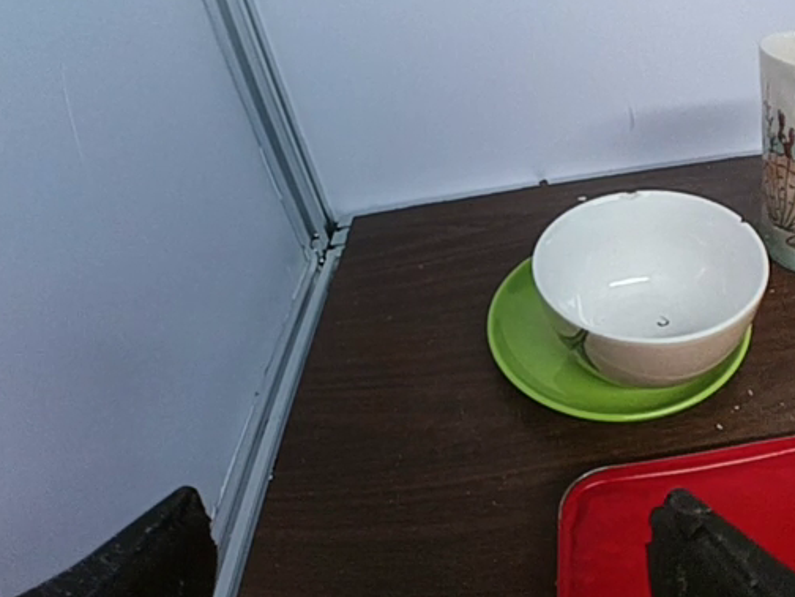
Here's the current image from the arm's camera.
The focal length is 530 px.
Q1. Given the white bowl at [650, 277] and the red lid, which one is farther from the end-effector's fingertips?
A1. white bowl

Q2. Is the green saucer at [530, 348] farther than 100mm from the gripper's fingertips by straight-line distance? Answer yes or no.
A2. Yes

